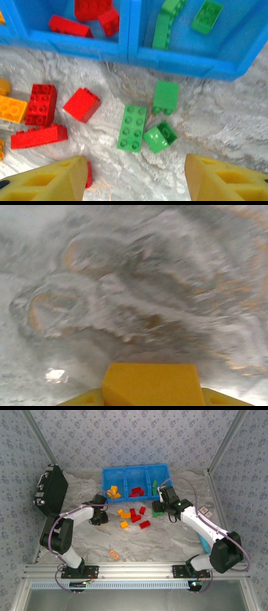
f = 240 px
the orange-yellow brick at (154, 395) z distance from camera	7 cm.
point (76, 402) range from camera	8 cm.
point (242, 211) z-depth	9 cm.
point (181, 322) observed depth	9 cm.
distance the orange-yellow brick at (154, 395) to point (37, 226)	7 cm.
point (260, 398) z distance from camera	10 cm.
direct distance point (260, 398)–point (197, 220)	8 cm.
